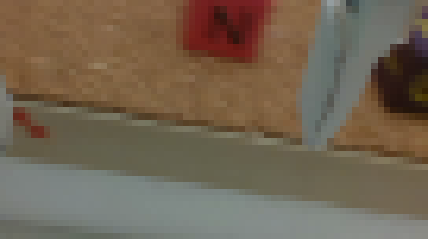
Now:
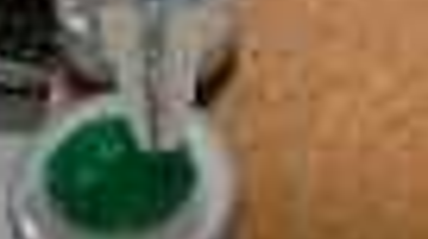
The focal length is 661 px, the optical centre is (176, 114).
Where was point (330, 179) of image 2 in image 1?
[65, 10]
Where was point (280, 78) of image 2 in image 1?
out of view
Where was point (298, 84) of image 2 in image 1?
out of view
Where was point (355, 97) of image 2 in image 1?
out of view
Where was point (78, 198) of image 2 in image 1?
out of view
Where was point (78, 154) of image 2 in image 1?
out of view
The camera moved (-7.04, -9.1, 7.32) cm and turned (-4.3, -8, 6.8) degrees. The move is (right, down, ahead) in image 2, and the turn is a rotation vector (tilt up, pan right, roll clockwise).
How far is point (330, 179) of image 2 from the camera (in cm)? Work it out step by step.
In image 1: (65, 10)
Lens distortion: small
Corrected for the turn = (65, 10) rotated by (4.3, 8, -6.8) degrees = (143, -31)
Disparity in y = -31 − 179 = -210 px
Pixels from centre = -31 − 114 = -145 px
Depth = (focal length × move down − pixels from centre × move ahead) / disparity = (661 × (-9.1) − (-145) × 7.32) / (-210) = (-6015.1 − (-1061.4)) / (-210) = -4953.7 / (-210) = 23.6 cm
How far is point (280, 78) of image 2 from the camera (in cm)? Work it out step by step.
In image 1: out of view, so can't triangulate
Depth ≈ 26.5 cm
